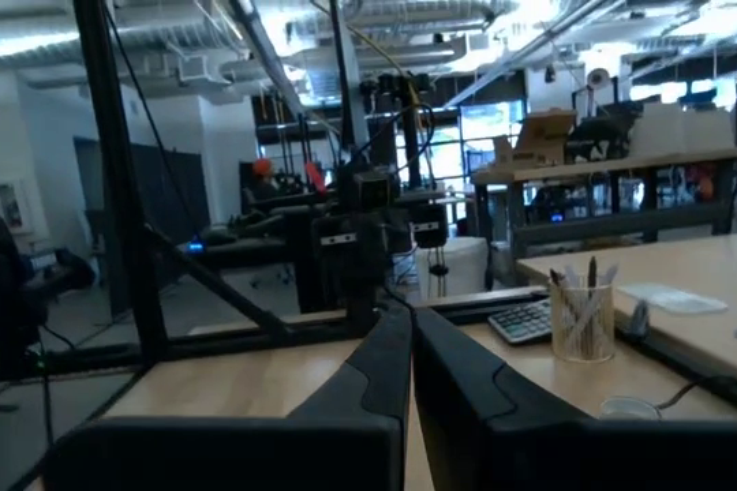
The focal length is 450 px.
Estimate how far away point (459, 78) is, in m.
5.553
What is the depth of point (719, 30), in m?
5.206
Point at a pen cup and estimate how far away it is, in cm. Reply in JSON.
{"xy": [582, 321], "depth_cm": 58.0}
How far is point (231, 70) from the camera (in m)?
5.710
